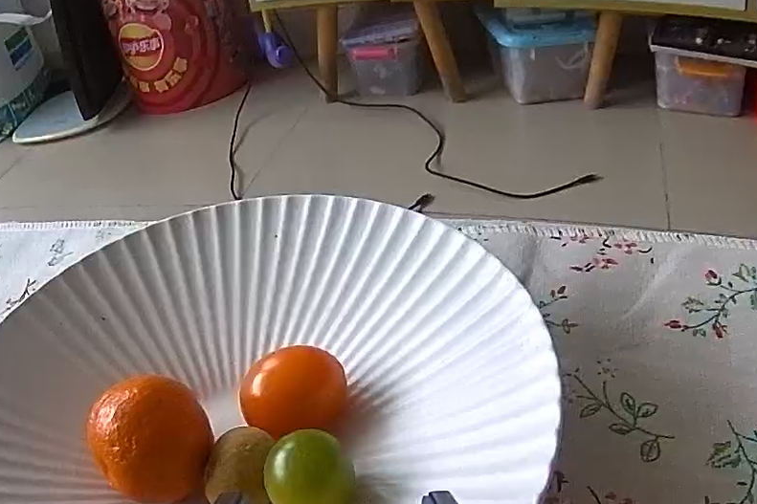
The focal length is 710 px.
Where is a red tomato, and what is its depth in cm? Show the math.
Pixel: (295, 389)
Endpoints: (240, 400), (345, 381)
Apparent size = sqrt((345 - 240)^2 + (400 - 381)^2) = 107 px
Actual size ≈ 3.4 cm
Depth = focal length * actual size / apparent size = 710 * 3.4 / 107 = 22.6 cm
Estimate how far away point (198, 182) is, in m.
1.06
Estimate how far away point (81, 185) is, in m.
1.14
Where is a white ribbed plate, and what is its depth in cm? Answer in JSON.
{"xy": [438, 338], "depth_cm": 22.7}
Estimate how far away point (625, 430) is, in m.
0.22
